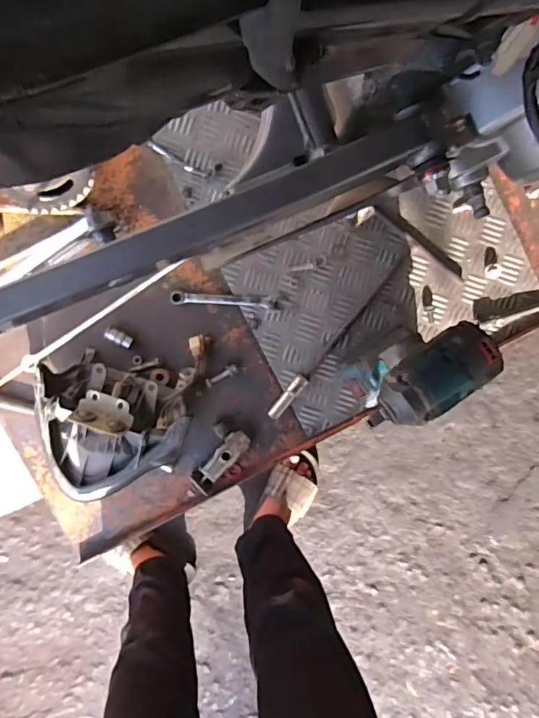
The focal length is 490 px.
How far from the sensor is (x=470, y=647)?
1197 millimetres

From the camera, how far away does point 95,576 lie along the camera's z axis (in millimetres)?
1183

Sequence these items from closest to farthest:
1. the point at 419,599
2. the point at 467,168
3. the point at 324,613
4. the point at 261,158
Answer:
the point at 261,158
the point at 467,168
the point at 324,613
the point at 419,599

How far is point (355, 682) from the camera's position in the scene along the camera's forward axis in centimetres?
68.8

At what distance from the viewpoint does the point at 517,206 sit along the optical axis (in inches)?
27.06

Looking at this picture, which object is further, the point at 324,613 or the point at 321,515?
the point at 321,515

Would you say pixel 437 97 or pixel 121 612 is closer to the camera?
pixel 437 97

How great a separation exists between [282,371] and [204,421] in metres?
0.136

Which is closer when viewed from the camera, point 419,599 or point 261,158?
point 261,158

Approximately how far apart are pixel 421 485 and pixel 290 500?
1.025 ft

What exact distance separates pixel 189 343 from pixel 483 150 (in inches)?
17.09

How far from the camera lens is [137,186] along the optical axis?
0.672 metres

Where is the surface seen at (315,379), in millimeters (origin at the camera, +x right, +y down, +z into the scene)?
(67, 30, 706)

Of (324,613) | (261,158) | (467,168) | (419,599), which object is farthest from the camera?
(419,599)

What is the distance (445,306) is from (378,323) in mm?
105

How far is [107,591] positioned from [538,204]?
1191mm

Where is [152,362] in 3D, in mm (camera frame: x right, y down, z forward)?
(-168, 5, 696)

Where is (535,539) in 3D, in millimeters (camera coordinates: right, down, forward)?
(632, 429, 1159)

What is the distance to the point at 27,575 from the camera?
3.890ft

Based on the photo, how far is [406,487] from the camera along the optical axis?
3.747ft

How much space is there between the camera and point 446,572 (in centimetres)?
118.0

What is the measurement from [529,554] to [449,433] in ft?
1.130

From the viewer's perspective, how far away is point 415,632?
1.185 metres
